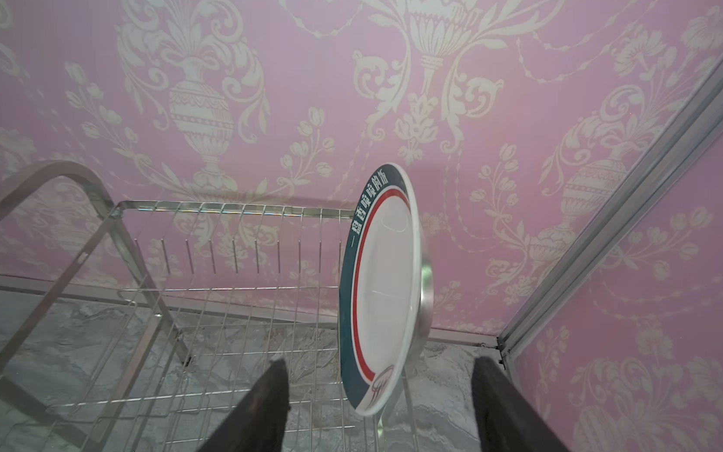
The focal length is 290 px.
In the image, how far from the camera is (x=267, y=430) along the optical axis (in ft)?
0.265

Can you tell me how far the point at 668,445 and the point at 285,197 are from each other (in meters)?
0.583

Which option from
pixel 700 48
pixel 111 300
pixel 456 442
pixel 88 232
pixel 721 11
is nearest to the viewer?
pixel 721 11

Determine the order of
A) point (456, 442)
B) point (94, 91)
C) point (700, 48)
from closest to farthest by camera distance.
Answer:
point (700, 48) < point (94, 91) < point (456, 442)

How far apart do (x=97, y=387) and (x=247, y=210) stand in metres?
0.417

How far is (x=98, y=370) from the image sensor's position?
538 mm

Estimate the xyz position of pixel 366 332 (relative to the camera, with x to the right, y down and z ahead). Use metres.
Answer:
(0.006, 0.095, 0.291)

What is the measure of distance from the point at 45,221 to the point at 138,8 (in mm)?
438

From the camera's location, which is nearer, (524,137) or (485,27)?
(485,27)

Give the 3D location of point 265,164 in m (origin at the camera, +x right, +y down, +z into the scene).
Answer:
(-0.139, -0.085, 0.434)

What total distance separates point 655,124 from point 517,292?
0.344 metres

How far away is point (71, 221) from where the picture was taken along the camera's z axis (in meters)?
0.543

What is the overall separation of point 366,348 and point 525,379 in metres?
0.526

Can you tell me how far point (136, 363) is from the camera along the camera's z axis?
409 millimetres

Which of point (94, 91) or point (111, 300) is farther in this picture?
point (111, 300)

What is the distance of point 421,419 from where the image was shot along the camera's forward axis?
536 millimetres

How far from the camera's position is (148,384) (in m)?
0.529

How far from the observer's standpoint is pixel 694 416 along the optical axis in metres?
0.322

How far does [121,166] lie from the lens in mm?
457

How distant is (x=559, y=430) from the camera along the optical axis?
51.6cm

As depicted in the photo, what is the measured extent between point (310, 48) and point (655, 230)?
19.82 inches

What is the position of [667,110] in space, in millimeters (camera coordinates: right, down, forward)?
(374, -133, 326)

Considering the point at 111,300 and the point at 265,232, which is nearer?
the point at 265,232
